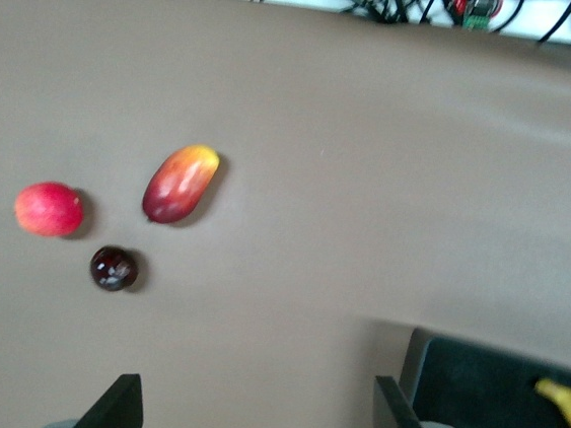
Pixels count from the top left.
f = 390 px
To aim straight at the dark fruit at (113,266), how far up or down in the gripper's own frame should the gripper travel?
Up 0.9 cm
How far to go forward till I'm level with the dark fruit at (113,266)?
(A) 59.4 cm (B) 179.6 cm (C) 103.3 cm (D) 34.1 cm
D
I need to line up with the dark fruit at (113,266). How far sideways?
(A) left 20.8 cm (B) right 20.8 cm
A
